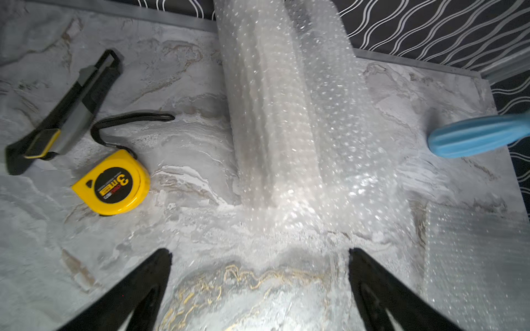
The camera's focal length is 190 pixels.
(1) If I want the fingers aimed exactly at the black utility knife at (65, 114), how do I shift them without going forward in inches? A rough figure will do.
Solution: 8 inches to the left; 1 inch up
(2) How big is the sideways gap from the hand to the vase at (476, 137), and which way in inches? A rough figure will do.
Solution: 14 inches to the right
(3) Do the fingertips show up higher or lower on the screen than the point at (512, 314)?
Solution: higher
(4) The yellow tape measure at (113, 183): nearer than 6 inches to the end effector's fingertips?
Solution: no
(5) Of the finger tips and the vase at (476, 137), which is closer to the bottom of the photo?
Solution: the finger tips
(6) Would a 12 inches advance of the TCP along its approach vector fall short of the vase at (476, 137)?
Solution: no
